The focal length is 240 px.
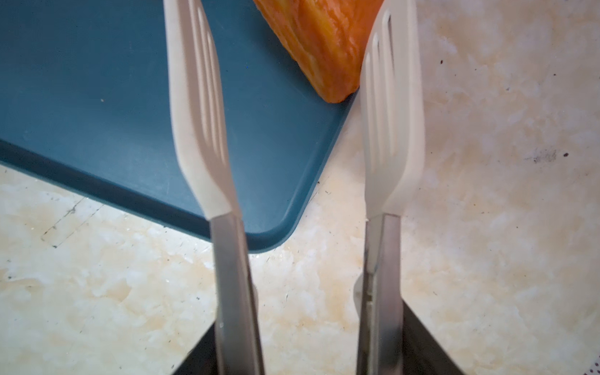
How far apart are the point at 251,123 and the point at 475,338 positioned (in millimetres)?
280

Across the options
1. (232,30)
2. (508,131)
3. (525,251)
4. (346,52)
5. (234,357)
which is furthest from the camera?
(525,251)

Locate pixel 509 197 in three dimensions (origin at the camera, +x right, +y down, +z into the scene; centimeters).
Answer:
(17.8, 0.8, 19.7)

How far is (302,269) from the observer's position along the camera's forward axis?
20.7cm

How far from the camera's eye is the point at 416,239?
8.03 inches

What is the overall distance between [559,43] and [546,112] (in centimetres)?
4.8

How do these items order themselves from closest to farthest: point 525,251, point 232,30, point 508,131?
point 232,30 → point 508,131 → point 525,251

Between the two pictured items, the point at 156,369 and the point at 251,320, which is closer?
the point at 251,320

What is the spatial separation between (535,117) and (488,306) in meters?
0.165

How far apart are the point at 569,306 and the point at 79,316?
44.2 cm

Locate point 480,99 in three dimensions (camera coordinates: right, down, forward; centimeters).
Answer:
(13.8, -6.3, 17.4)

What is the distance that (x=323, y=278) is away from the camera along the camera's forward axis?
0.210 m

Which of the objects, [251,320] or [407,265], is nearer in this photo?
[251,320]

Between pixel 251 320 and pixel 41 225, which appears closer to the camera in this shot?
pixel 251 320

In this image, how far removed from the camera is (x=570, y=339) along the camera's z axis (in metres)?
0.242

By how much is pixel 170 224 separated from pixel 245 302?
131 mm

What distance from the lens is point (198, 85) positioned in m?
0.072

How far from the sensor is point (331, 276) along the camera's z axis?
0.210 meters

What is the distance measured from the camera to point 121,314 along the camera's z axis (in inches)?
8.32

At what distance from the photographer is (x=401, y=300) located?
0.075m

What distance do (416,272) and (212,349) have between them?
18.9 cm

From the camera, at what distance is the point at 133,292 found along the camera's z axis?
0.207 m

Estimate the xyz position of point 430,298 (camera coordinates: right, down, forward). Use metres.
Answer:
(0.119, 0.094, 0.221)
